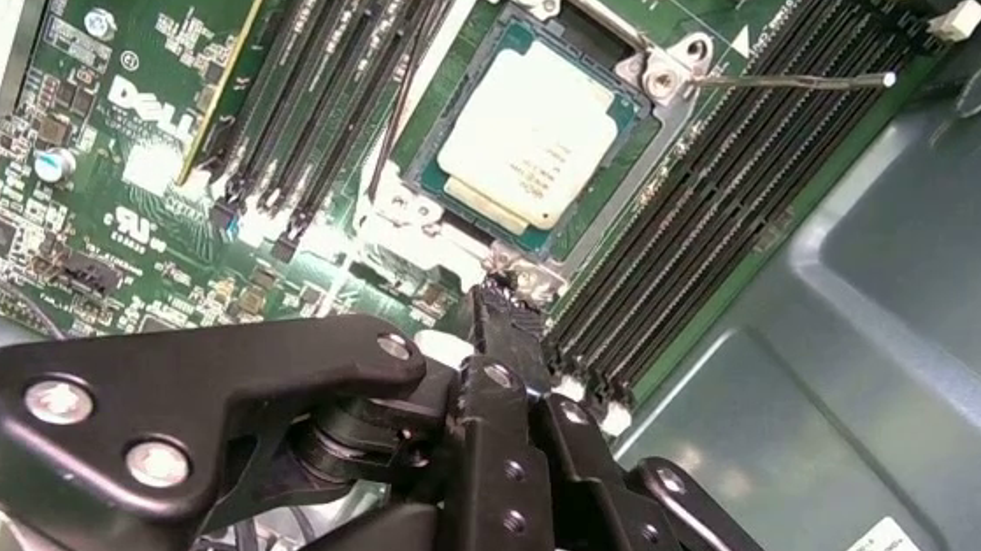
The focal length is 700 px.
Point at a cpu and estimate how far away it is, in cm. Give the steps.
Position in the image: (529, 132)
Opposite edges: (486, 199), (578, 69)
Size in pixels = √((578 − 486)² + (199 − 69)²) = 159 px
Real size ≈ 4.5 cm
Distance = focal length × real size / size in pixels = 700 × 4.5 / 159 = 19.8 cm
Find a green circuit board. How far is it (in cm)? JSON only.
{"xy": [150, 55], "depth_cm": 19.8}
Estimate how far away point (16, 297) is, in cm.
23.4
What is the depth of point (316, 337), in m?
0.10
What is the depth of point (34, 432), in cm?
6.4
